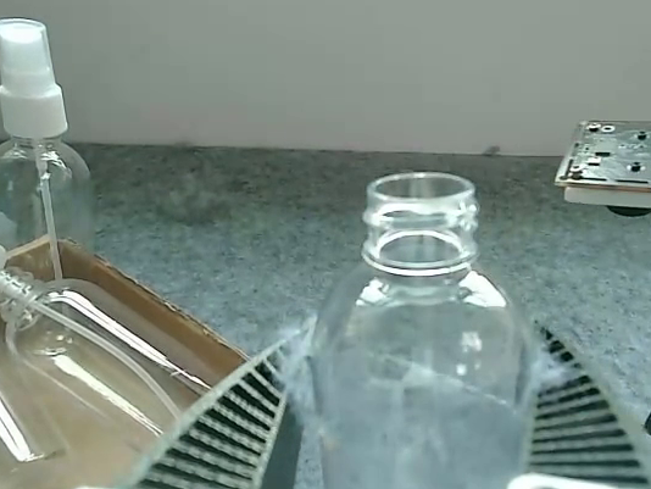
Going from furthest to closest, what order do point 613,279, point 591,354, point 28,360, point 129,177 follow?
point 129,177
point 613,279
point 591,354
point 28,360

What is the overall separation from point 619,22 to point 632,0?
17 mm

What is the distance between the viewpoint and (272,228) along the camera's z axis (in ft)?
1.205

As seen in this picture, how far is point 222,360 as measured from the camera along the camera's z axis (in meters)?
0.227

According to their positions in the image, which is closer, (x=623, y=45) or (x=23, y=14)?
(x=23, y=14)

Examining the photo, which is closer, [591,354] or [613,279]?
[591,354]

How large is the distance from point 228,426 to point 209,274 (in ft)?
0.758

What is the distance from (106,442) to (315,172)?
258 millimetres

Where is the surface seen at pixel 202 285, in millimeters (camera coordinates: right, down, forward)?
(-70, 24, 316)

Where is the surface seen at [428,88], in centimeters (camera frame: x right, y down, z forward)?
(8.3, -12.6, 44.6)

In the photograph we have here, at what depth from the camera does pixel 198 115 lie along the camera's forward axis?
439 millimetres

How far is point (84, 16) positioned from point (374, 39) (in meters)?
0.204

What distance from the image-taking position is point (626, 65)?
1.485ft

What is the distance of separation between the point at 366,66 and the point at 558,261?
205 mm

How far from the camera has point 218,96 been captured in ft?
1.417

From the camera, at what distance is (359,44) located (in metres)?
0.420

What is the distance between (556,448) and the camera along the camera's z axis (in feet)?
0.291

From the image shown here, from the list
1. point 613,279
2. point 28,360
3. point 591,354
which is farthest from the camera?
point 613,279

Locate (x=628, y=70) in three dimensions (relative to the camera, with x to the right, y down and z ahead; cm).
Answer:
(25.3, -14.5, 45.6)

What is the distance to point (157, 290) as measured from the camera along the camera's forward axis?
0.309m

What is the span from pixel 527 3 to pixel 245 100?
226mm

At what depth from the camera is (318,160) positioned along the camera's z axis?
44.7 cm

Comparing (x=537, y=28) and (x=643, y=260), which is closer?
(x=643, y=260)
